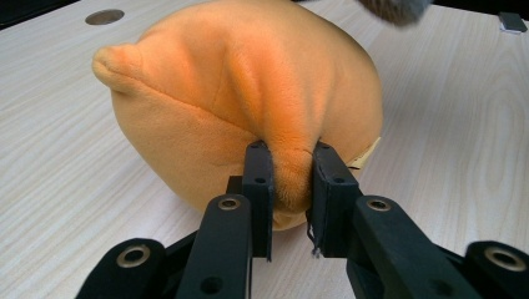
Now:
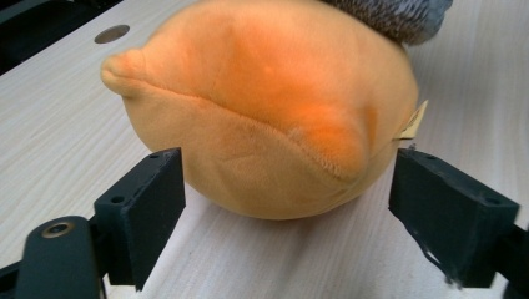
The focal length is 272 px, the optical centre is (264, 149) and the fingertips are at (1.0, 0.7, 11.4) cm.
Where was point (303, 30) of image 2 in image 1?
[290, 59]
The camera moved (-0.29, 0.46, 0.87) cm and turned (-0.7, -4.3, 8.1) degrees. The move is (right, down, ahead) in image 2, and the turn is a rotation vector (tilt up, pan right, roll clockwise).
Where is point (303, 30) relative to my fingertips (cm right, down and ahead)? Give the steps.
In image 1: (290, 59)
Lens distortion: small
Without the rotation = (290, 59) rotated by (0.7, 4.3, -8.1) degrees = (297, 50)
Parallax in y = 50 - 30 = 20 px
Pixels from centre = 50 - 149 = -99 px
Depth = (focal length × move down - pixels from centre × move ahead) / parallax = (272 × 0.46 - (-99) × 0.87) / 20 = (125.12 - (-86.13)) / 20 = 211.25 / 20 = 10.6 cm
Right of the camera = (x - centre x) × depth / focal length = (303 - 264) × 10.6 / 272 = 1.5 cm
Down from the camera = (y - centre y) × depth / focal length = (30 - 149) × 10.6 / 272 = -4.6 cm
Offset = (right, down, depth) - fingertips = (1.5, -4.6, 10.6) - (1.0, 0.7, 11.4) = (0.5, -5.3, -0.8) cm
Between the fingers? no
